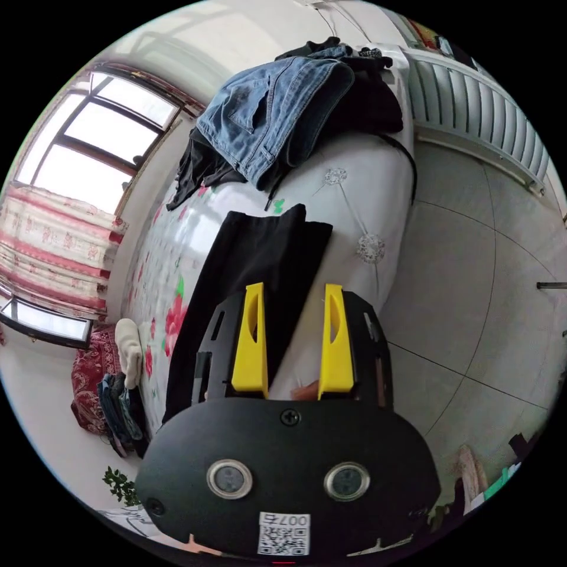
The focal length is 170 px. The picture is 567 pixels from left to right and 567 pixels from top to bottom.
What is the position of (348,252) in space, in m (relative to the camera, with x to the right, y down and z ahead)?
(0.076, -0.042, 0.179)

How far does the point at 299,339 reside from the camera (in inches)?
7.35

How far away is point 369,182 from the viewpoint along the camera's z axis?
175mm

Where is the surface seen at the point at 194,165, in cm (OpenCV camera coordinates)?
(-35.4, -50.0, 50.8)

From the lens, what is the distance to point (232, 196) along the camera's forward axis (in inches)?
14.05

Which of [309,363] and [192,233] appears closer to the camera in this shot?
[309,363]

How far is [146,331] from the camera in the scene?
1.959ft

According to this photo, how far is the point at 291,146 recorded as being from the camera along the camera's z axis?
0.22m

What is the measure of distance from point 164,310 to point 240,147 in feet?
1.70

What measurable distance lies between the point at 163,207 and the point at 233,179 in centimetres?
116.3

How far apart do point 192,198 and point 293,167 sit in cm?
51.7

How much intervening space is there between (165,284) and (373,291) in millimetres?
621

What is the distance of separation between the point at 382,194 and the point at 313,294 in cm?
15.8

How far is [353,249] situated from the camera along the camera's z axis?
0.18 m

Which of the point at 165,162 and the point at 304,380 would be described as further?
the point at 165,162

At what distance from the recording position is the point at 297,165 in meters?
0.25

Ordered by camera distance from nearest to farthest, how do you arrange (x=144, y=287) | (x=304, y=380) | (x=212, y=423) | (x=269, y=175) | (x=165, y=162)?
(x=212, y=423) → (x=304, y=380) → (x=269, y=175) → (x=144, y=287) → (x=165, y=162)

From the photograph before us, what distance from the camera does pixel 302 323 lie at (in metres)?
0.19

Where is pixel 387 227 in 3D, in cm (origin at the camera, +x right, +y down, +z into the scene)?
(12.6, -7.4, 17.0)

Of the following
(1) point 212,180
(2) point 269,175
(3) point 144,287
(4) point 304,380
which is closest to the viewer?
(4) point 304,380

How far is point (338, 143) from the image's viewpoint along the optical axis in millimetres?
211

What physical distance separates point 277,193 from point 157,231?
105.5cm

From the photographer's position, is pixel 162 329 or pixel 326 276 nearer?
pixel 326 276
